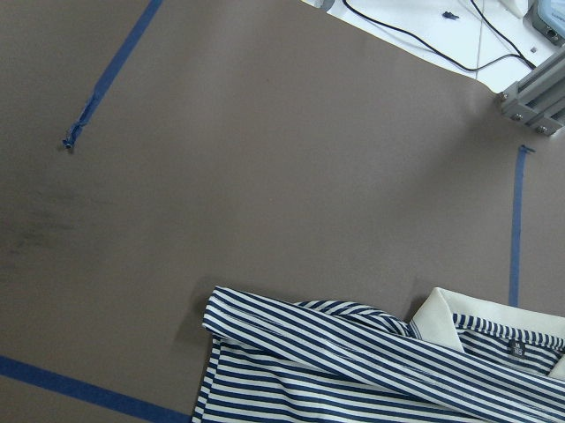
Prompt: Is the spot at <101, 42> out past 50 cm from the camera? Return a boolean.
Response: false

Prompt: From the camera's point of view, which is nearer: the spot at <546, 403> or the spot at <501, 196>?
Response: the spot at <546, 403>

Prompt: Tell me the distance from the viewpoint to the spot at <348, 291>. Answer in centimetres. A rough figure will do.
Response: about 33 cm

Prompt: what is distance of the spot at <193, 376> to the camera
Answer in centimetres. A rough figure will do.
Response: about 28 cm

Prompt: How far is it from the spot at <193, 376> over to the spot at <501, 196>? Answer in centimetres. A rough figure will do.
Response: about 34 cm

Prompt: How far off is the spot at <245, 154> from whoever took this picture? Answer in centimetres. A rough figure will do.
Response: about 35 cm

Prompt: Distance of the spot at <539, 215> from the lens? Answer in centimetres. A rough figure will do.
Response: about 42 cm

